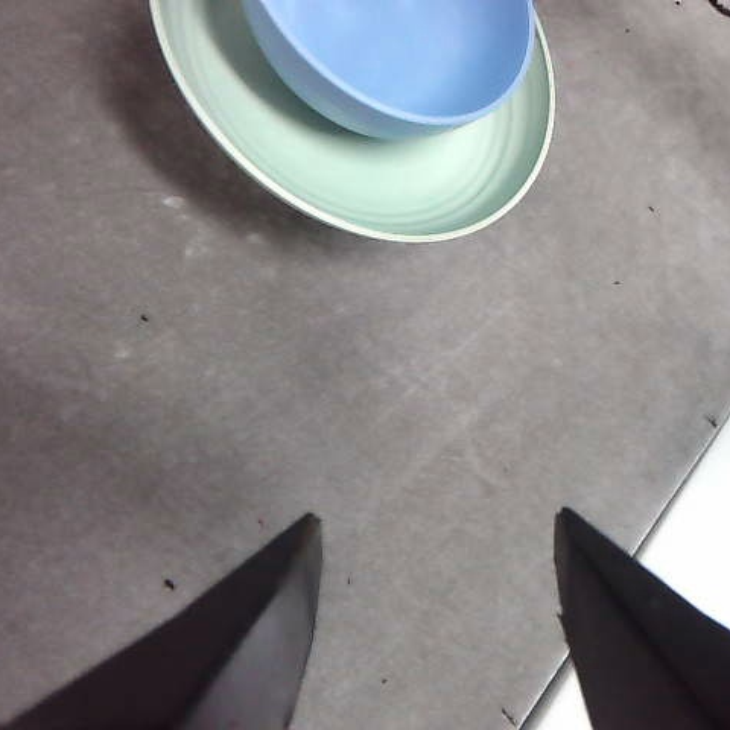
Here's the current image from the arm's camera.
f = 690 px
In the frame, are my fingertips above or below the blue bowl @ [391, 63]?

Below.

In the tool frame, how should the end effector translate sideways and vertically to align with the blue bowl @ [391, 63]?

Left: 2.8cm / up: 9.4cm.

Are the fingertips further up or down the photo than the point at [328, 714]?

Up.

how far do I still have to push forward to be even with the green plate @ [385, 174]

29.4cm.

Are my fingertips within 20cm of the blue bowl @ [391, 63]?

No.

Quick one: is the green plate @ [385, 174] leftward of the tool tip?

Yes.

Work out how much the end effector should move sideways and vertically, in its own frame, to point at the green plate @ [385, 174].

Left: 3.2cm / up: 3.6cm.

